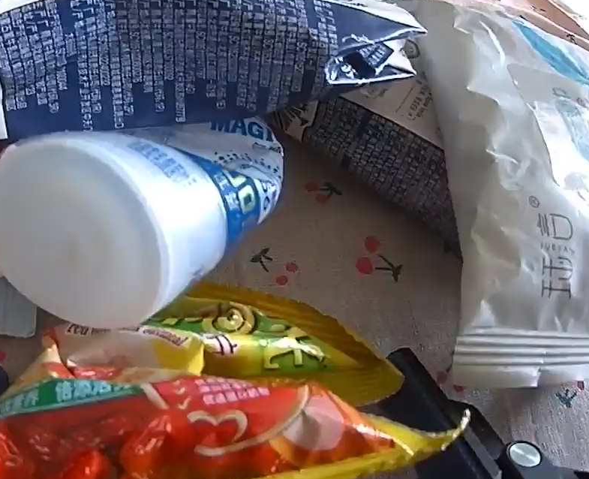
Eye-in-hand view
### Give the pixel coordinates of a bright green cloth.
Not in this picture.

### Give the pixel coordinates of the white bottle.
(109, 227)

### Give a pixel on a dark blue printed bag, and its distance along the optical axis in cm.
(154, 54), 9.2cm

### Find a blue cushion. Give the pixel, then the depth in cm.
Not visible.

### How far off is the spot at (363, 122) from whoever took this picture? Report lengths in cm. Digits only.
13.8

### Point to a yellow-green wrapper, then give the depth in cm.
(259, 332), 8.8cm

